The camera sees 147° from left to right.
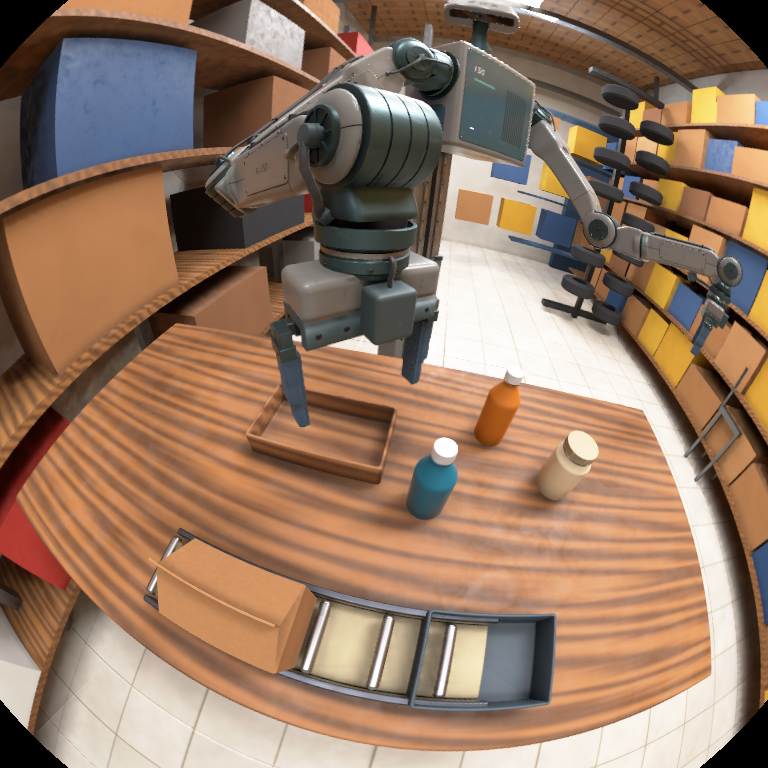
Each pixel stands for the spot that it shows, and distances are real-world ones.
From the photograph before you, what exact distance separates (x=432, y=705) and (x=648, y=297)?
3447 millimetres

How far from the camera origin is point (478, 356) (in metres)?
2.13

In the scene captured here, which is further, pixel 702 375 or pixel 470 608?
pixel 702 375

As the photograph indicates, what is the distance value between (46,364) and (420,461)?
1096mm

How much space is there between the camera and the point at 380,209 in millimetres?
157

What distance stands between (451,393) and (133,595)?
2.190 ft

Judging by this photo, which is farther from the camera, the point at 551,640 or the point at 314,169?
the point at 551,640

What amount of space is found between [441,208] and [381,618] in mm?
977

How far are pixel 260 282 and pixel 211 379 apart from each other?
1.09 meters

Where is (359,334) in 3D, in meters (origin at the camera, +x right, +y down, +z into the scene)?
(-0.017, -0.035, 0.209)

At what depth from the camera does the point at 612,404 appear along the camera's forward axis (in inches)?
24.19

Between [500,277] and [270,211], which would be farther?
[500,277]

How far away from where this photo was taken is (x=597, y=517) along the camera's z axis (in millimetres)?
385

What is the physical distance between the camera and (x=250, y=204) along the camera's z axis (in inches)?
11.03

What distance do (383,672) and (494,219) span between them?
19.059 feet

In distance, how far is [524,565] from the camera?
33.5cm

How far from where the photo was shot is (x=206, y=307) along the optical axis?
109.9 centimetres

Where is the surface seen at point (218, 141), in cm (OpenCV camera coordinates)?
(-96.1, -140.9, 114.4)

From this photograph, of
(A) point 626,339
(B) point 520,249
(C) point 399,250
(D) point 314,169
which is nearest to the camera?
(D) point 314,169

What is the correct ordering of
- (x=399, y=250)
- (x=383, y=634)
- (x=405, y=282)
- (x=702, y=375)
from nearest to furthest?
(x=399, y=250)
(x=405, y=282)
(x=383, y=634)
(x=702, y=375)

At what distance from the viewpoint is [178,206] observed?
115.7 cm

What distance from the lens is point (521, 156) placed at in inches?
22.22

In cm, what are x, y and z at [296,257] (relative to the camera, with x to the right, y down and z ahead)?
(-69.1, -99.8, 215.4)
